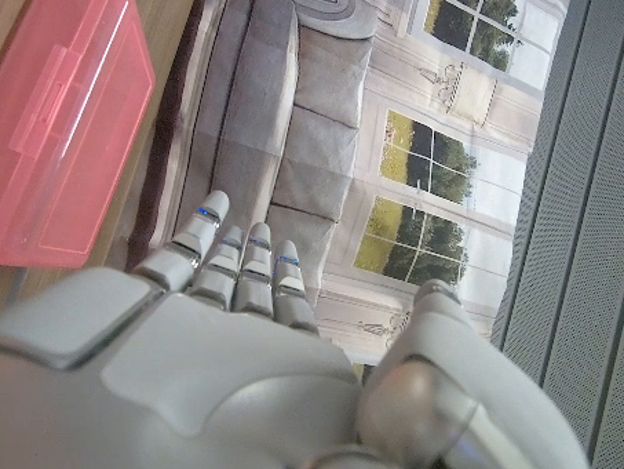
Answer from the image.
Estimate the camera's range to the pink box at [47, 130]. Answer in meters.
0.203
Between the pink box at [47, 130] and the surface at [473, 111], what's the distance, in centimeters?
85.2
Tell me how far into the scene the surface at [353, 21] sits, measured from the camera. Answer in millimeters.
680
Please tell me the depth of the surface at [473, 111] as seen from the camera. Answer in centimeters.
78.4
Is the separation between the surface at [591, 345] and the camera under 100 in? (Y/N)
Y
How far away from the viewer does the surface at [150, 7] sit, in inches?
16.7
